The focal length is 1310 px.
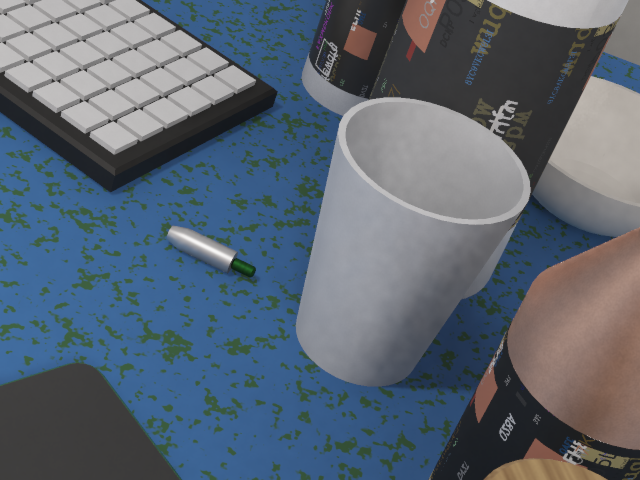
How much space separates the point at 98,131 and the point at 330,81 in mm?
152

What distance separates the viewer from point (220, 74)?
2.253 ft

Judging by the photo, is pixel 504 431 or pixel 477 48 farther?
pixel 477 48

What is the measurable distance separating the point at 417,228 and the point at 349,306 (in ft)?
0.18

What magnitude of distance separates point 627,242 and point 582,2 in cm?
14.8

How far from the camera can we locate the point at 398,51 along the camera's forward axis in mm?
572

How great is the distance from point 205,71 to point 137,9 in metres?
0.06

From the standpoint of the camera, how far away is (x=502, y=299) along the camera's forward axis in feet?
2.09

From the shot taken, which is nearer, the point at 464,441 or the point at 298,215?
the point at 464,441

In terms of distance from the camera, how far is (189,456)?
0.50m

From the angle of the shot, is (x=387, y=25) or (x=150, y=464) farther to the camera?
(x=387, y=25)

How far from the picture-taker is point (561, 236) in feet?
2.28

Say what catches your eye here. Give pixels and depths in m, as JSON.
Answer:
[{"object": "cup", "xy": [395, 246], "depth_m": 0.504}]

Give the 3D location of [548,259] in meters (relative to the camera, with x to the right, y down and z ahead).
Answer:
(0.118, 0.010, 0.675)

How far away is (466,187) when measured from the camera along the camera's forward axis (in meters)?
0.56

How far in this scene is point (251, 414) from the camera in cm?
53.1

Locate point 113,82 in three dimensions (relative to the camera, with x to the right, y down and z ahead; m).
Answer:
(-0.103, -0.079, 0.652)

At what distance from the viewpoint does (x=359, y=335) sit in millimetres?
541
